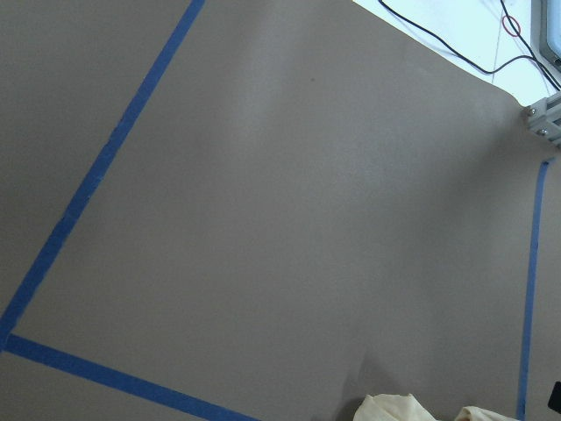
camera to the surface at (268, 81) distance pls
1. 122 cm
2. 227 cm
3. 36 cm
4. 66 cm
3. 36 cm
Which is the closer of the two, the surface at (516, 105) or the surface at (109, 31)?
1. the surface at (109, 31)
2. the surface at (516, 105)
1. the surface at (109, 31)
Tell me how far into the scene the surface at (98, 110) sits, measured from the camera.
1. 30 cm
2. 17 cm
1. 30 cm
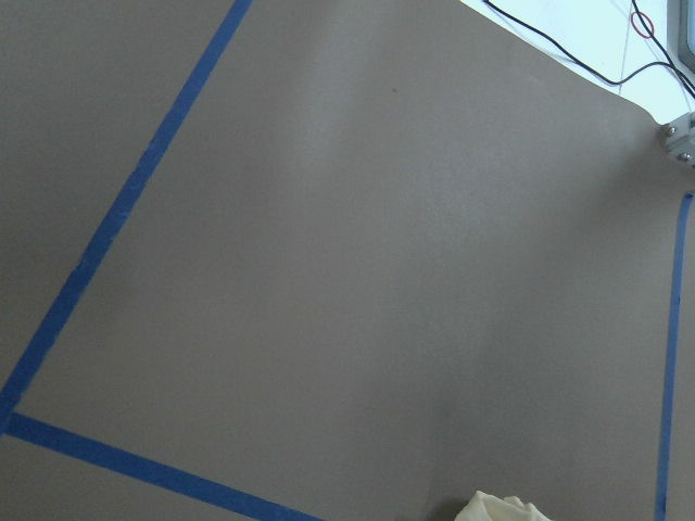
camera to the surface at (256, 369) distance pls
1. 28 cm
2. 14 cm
1. 28 cm
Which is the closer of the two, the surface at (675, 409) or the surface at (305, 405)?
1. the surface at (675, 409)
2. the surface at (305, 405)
2. the surface at (305, 405)
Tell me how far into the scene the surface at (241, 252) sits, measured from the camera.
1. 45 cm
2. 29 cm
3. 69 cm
2. 29 cm
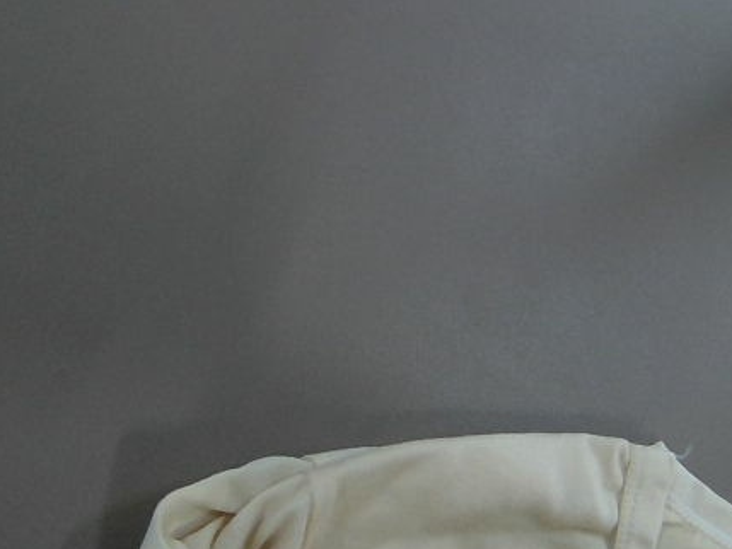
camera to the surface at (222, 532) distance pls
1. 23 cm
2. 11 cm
1. 23 cm
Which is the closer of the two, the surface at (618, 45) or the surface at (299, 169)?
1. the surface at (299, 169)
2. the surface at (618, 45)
1. the surface at (299, 169)
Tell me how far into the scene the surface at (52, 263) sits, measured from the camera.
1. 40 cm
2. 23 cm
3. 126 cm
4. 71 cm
2. 23 cm
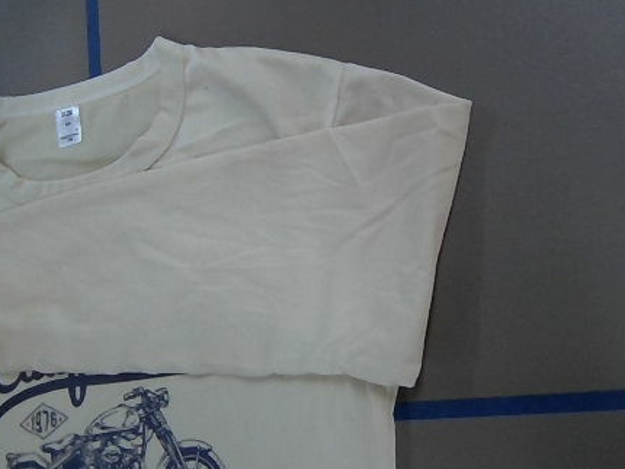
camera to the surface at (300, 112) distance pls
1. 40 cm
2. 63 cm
1. 40 cm
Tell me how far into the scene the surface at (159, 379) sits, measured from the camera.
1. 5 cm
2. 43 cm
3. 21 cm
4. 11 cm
2. 43 cm
